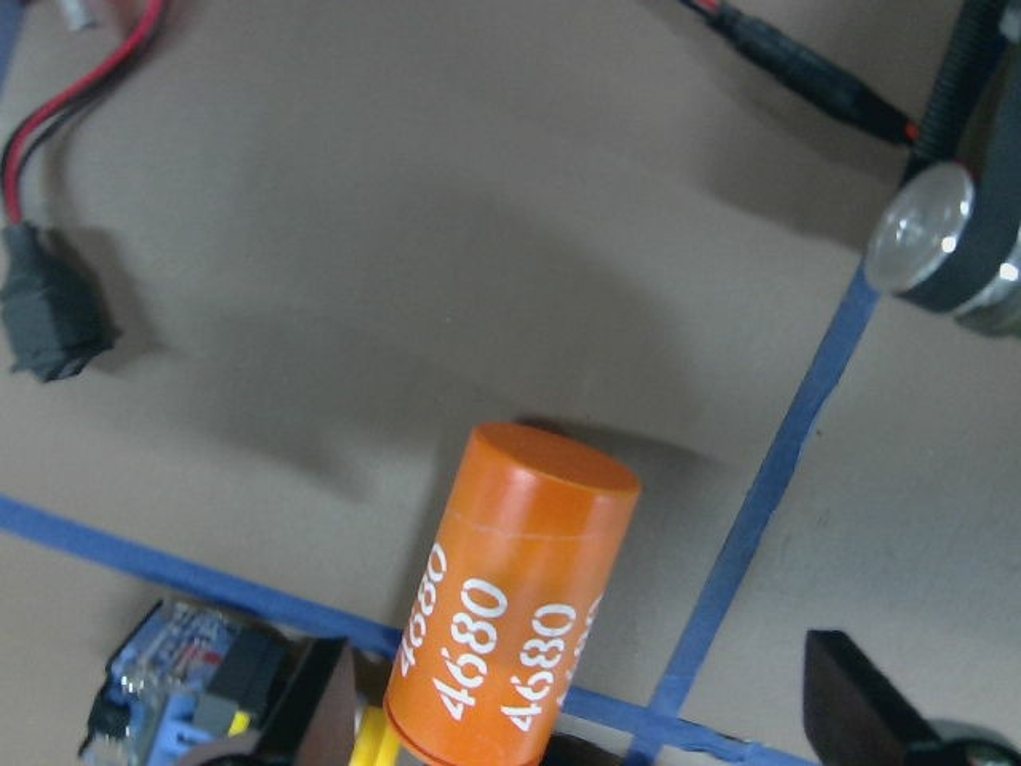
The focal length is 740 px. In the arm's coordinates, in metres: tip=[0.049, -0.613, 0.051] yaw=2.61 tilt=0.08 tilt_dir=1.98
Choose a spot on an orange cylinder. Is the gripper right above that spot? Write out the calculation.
Orange cylinder: at (540, 506)
Spot straight below the gripper: (559, 602)
Gap right in the image ≈ -0.004 m
Gap up in the image ≈ 0.024 m
Image right, in the arm's axes = (cos(yaw), sin(yaw)) = (cos(2.61), sin(2.61)) = (-0.862, 0.507)
Image up, in the arm's axes = (-sin(yaw), cos(yaw)) = (-0.507, -0.862)
Move = gap right × image right + gap up × image up = -0.004 × (-0.862, 0.507) + 0.024 × (-0.507, -0.862) = (-0.009, -0.023) m
New position = tip + move = (0.049, -0.613) + (-0.009, -0.023) = (0.040, -0.636) m
Length of the move = √((-0.009)² + (-0.023)²) = 0.025 m
Lined up (within 0.02 m)? 0.025 ≥ 0.02, so no
